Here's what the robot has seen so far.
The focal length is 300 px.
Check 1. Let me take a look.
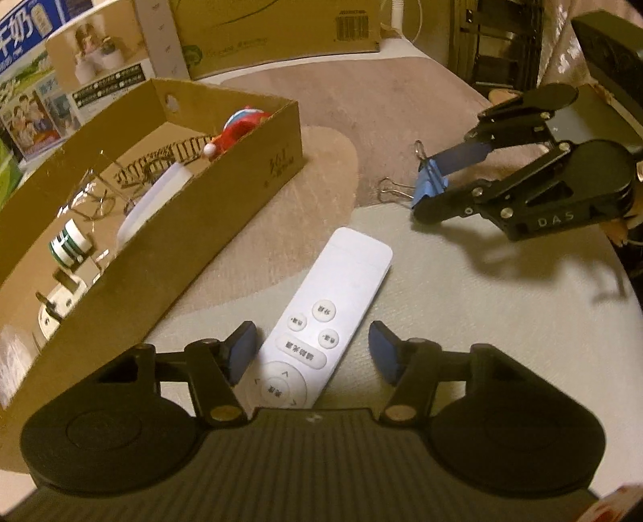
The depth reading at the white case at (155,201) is 150 mm.
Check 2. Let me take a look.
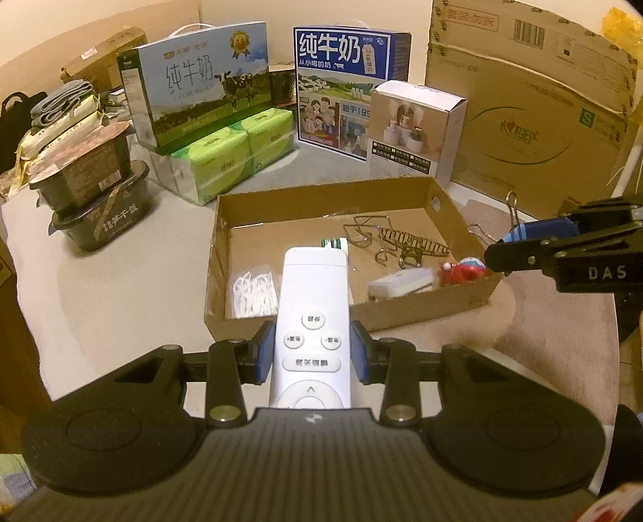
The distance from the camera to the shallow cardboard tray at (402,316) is 317 mm.
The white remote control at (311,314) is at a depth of 153 mm.
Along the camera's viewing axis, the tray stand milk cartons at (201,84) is 440 mm out.
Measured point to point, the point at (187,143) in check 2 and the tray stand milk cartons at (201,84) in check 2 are 111 mm apart.
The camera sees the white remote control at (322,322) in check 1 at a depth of 153 mm.
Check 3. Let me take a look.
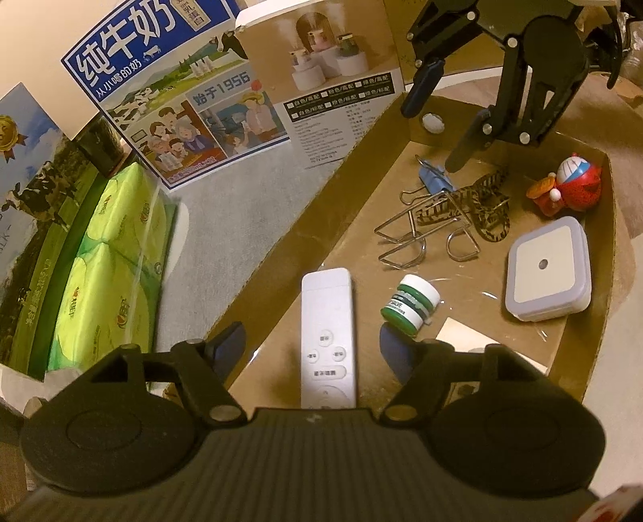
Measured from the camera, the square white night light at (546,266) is 152 mm away.
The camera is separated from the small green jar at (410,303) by 188 mm.
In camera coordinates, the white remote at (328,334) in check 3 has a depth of 205 mm.
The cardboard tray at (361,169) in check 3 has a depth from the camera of 252 mm.
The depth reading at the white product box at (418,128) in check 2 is 414 mm.
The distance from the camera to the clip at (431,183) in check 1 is 192 mm.
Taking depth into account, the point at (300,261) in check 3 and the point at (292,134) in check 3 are 148 mm apart.
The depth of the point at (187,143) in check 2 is 482 mm.
